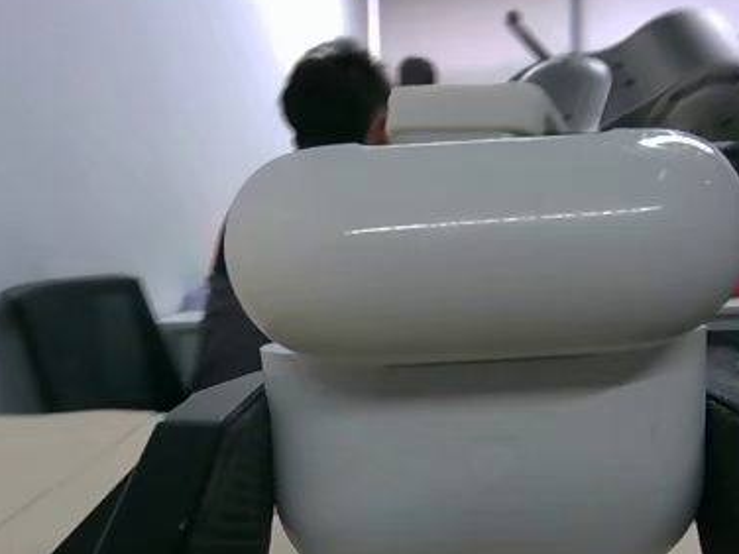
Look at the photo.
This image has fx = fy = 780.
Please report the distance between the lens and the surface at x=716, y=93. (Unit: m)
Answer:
0.304 m
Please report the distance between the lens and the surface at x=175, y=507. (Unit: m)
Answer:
0.067 m
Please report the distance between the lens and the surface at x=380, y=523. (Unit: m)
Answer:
0.084 m
